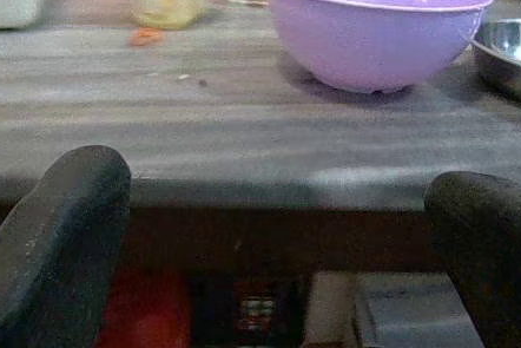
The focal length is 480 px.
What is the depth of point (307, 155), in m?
0.243
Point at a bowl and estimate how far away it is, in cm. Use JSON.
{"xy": [377, 26], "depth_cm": 25.6}
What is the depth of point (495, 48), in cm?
35.3
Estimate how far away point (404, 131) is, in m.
0.272
